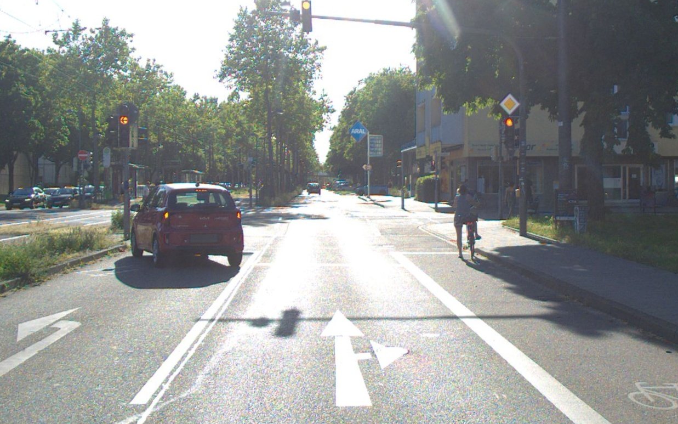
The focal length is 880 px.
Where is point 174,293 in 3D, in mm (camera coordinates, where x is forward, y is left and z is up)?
(12628, 2305, -1093)

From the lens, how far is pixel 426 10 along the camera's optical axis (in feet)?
89.3

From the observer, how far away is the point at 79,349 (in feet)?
27.4

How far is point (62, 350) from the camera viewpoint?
28.0 feet

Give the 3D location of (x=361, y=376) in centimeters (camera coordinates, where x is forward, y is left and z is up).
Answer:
(738, -19, -130)

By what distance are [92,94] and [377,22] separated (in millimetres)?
43680

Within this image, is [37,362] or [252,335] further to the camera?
[252,335]

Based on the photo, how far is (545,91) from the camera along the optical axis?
107 ft

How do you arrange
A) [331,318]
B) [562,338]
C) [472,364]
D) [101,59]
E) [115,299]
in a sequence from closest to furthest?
[472,364] < [562,338] < [331,318] < [115,299] < [101,59]

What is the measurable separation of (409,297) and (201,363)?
16.3 ft

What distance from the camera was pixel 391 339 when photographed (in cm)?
903

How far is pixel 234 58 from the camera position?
206 ft

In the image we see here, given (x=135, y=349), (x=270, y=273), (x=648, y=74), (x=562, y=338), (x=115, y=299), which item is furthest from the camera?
(x=648, y=74)

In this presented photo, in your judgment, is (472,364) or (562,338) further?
(562,338)

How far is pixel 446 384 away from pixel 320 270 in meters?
9.00

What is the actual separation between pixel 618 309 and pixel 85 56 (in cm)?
5574

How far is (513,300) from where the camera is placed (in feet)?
39.9

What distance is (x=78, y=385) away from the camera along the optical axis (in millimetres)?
7034

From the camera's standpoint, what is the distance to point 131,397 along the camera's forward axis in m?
6.70

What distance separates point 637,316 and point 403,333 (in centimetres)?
296

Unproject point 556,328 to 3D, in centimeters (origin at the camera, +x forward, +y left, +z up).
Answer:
(980, -243, -125)

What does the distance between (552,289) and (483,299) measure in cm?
192

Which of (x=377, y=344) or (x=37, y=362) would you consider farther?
(x=377, y=344)
